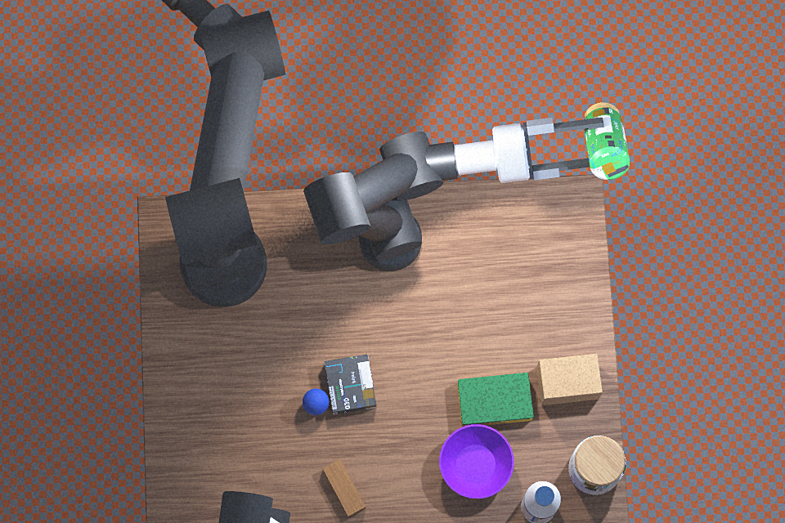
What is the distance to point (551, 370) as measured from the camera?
3.59m

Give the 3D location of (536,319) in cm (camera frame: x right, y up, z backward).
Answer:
(23.4, -9.4, -367.2)

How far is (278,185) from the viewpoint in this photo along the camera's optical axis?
4.38 m

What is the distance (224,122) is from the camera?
3481 millimetres

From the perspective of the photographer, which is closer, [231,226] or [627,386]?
[231,226]

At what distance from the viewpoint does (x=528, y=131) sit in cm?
351.4

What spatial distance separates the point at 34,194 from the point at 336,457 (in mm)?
1067

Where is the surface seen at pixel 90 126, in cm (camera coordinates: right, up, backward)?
(-59.1, 26.5, -440.9)

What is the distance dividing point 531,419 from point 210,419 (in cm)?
51.6

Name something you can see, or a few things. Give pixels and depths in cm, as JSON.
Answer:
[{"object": "bowl", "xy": [476, 461], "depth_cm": 361.4}, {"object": "jar", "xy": [607, 143], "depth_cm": 347.6}]

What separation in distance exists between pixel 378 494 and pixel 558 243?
0.51 meters

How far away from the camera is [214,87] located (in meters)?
3.54

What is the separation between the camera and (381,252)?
356.7 centimetres

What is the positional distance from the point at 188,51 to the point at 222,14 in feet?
2.82

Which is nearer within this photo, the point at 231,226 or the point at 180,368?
the point at 231,226

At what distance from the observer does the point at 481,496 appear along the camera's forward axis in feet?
11.71

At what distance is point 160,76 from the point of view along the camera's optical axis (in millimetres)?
4433

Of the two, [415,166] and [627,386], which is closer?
[415,166]
